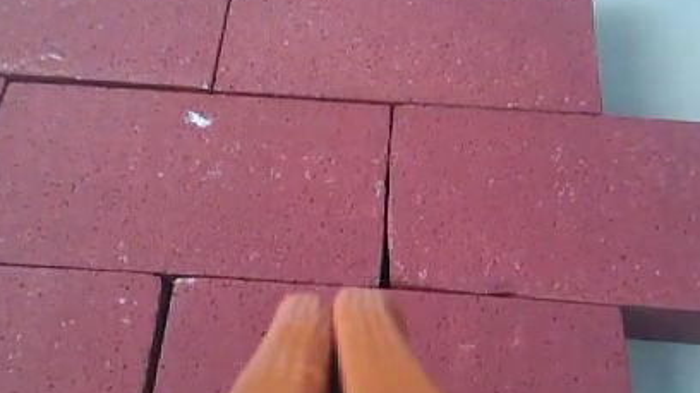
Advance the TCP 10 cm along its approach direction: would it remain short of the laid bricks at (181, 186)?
Yes.
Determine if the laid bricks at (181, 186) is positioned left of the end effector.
Yes.
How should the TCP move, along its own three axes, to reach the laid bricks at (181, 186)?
Left: 8.8 cm, down: 13.0 cm and forward: 34.8 cm.
